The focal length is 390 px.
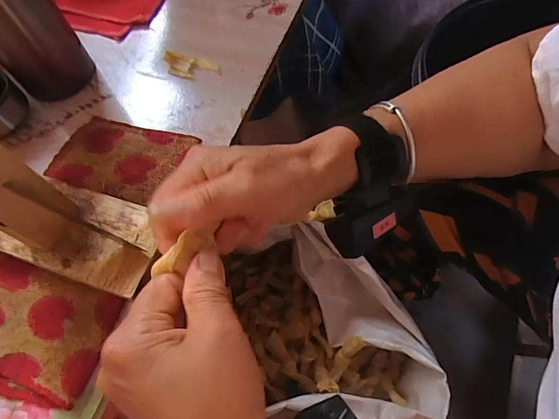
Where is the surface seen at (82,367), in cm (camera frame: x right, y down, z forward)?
(-14.3, 11.5, 28.2)

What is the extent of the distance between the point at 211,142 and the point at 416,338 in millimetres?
317

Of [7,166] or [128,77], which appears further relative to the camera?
[128,77]

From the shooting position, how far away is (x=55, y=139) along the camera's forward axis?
0.373 metres

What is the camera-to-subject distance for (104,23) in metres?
0.436

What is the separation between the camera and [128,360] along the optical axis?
17.7cm

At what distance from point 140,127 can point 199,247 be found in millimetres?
206

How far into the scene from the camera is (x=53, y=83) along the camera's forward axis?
0.385 meters

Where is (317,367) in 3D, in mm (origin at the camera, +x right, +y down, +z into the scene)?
(44, 179, 440)

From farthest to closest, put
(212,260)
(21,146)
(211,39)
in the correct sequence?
(211,39), (21,146), (212,260)

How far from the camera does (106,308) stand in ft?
0.994

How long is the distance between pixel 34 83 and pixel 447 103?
1.223 feet

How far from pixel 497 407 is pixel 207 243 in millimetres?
630

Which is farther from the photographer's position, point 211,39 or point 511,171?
point 211,39

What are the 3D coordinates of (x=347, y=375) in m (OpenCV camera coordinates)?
(0.080, 0.194, 0.456)

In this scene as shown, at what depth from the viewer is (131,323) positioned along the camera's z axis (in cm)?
18.8

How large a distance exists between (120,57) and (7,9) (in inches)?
4.33

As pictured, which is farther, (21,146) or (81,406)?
(21,146)

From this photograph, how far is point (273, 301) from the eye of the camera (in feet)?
1.678

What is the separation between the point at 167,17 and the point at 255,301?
0.359 metres

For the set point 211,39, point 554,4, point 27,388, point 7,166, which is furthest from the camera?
point 554,4

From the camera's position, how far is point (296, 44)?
0.533 metres

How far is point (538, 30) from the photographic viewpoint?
0.995 ft
